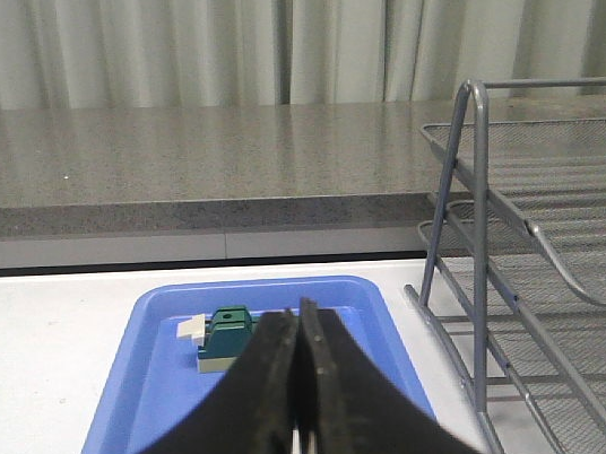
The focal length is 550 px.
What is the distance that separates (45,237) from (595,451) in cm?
62.4

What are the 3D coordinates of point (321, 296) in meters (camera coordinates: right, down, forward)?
(0.021, 0.078, 0.627)

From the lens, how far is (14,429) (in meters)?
0.464

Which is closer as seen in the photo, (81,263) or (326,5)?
(81,263)

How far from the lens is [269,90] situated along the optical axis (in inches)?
48.81

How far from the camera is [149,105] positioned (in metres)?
1.240

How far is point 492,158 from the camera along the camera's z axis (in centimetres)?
61.3

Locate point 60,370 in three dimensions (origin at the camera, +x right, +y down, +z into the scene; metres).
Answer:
(-0.233, 0.138, 0.536)

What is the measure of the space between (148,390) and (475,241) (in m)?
0.313

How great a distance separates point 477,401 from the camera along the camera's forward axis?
0.456m

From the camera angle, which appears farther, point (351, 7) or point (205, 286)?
point (351, 7)

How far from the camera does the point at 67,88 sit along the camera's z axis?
1.224m

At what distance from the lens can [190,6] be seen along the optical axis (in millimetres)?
1161

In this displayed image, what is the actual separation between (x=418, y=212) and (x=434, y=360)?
0.750 feet

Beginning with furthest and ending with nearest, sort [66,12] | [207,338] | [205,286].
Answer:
[66,12], [205,286], [207,338]

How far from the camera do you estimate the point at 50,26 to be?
118.2 cm

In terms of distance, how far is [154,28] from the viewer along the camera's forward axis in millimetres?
1188

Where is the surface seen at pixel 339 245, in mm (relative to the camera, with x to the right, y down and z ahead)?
(49, 25, 737)

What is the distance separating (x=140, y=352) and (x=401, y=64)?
0.941m

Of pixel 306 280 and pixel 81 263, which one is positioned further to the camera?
pixel 81 263

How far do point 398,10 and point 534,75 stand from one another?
1.197 feet

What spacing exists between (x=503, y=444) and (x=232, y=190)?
43.5 cm

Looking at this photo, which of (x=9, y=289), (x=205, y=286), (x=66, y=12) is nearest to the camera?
(x=205, y=286)
